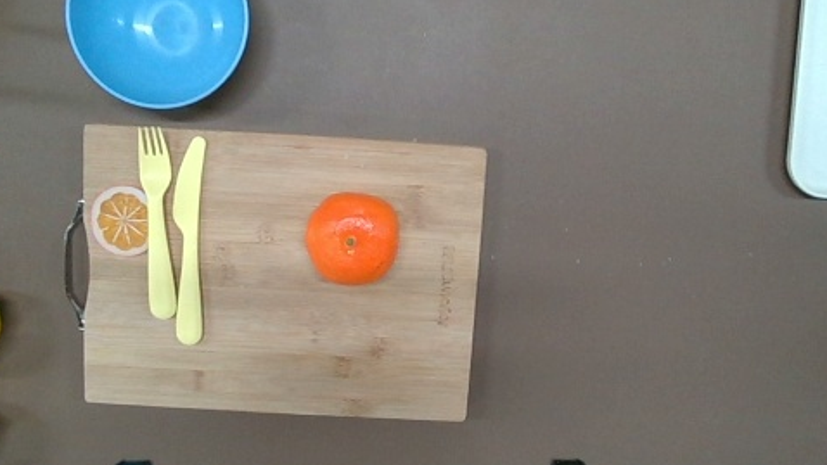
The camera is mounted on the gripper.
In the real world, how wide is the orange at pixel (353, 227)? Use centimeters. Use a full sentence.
The orange at pixel (353, 227) is roughly 7.0cm across.
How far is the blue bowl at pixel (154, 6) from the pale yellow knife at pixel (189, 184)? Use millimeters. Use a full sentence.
Measured point to point, the blue bowl at pixel (154, 6) and the pale yellow knife at pixel (189, 184) are 144mm apart.
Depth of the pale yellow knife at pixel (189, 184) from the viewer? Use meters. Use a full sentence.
Looking through the camera, the pale yellow knife at pixel (189, 184) is about 0.546m away.
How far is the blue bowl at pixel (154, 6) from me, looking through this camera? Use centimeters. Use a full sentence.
The distance between the lens and the blue bowl at pixel (154, 6) is 53.0cm.
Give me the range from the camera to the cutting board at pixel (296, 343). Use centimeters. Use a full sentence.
The cutting board at pixel (296, 343) appears at a camera distance of 56.9cm.
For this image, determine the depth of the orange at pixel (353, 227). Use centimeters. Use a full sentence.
Along the camera's viewing axis, the orange at pixel (353, 227) is 50.5cm out.
